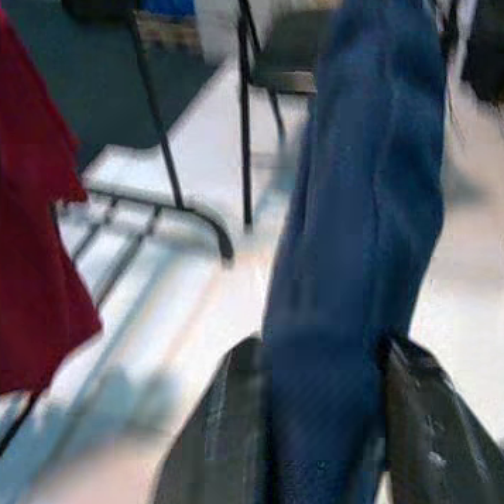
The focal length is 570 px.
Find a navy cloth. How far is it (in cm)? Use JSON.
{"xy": [364, 201], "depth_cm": 10.9}
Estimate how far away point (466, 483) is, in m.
0.070
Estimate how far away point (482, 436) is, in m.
0.078
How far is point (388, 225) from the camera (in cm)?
10.6
